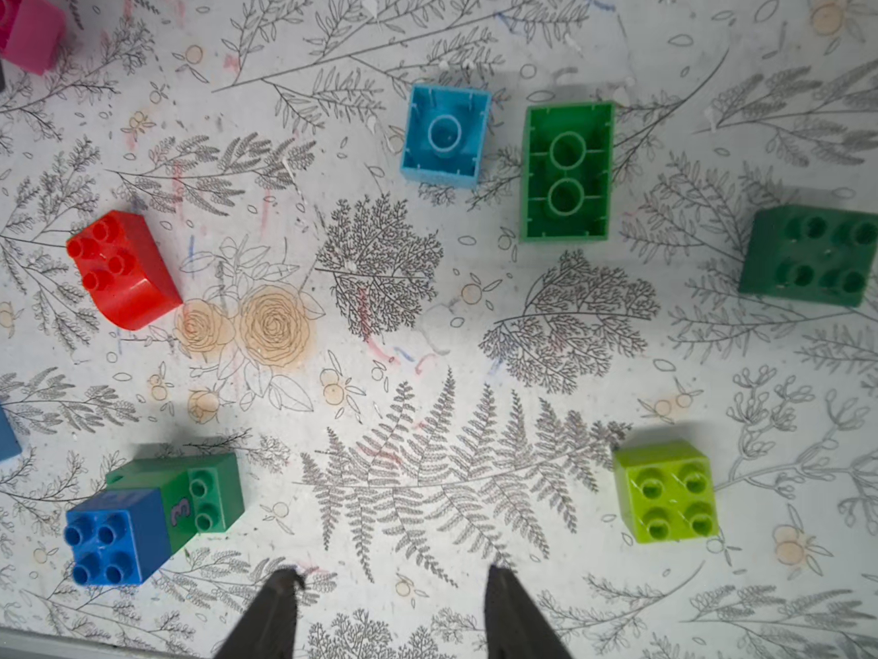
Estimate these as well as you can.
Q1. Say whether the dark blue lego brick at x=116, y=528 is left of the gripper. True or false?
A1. true

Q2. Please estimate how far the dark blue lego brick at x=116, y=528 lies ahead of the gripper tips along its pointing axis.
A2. 2.6 inches

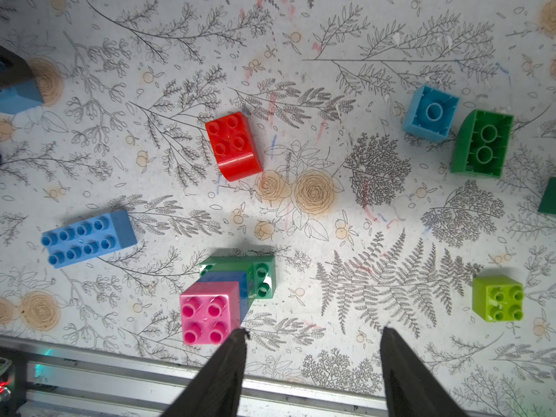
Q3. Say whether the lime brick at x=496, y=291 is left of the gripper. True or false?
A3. false

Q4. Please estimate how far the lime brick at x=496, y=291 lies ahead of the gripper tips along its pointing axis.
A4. 3.5 inches

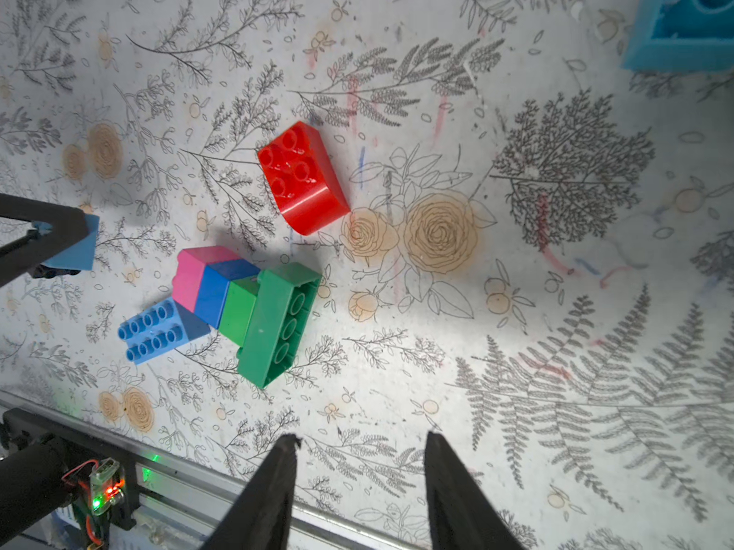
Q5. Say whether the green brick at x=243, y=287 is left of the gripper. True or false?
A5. true

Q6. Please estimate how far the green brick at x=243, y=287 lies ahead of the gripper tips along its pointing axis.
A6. 3.4 inches

